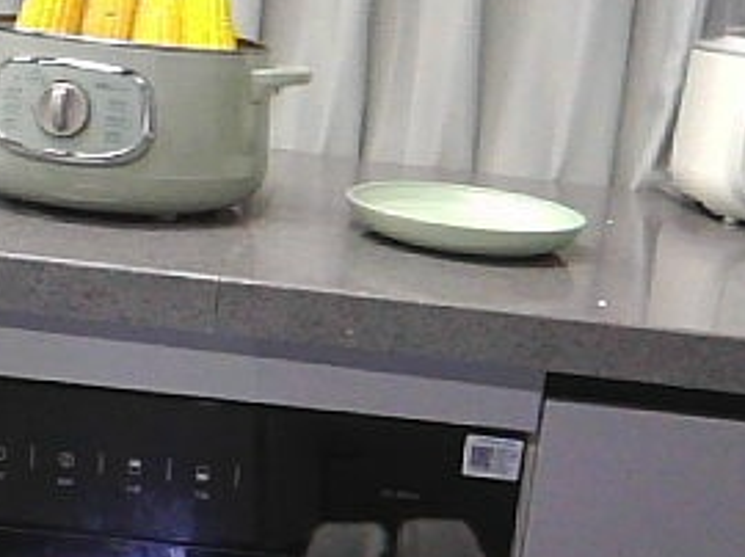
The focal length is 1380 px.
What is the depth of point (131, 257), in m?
0.940
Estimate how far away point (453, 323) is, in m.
0.913
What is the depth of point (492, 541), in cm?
96.8
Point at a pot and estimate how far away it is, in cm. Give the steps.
Location: (75, 119)
Edges: (104, 211), (124, 41)
Apparent span = √((124 - 104)² + (211 - 41)²) = 171 px
Actual span ≈ 12.5 cm
Depth = focal length · actual span / apparent span = 1380 · 12.5 / 171 = 100.9 cm
